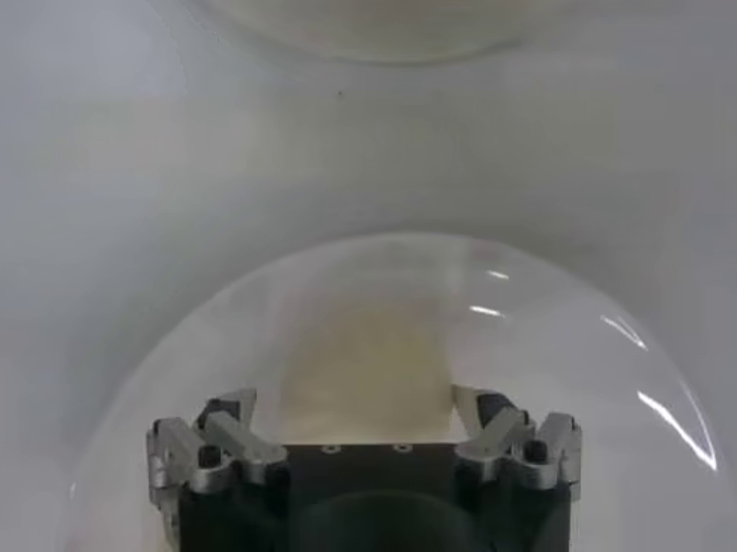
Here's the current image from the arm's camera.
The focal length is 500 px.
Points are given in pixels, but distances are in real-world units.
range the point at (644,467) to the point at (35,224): 0.314 metres.
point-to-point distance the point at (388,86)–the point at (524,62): 0.070 metres.
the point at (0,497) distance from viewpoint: 0.219 metres.
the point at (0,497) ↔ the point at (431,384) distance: 0.209 metres.
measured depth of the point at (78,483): 0.208 metres.
